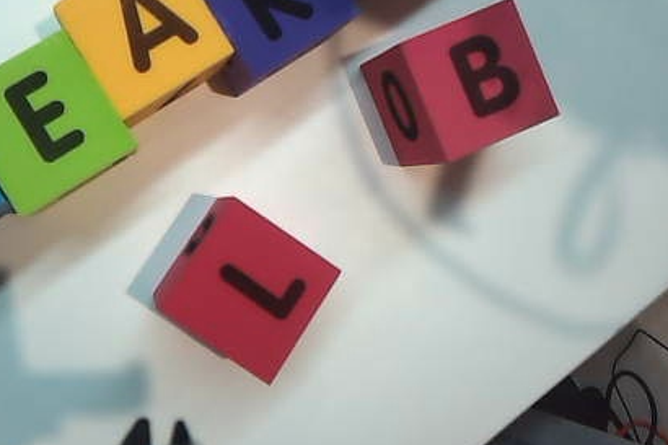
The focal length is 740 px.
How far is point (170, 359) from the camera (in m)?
0.32
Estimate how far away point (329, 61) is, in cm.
33.5
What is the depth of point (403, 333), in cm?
33.2
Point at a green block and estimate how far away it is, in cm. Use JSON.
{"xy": [38, 118], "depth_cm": 26.6}
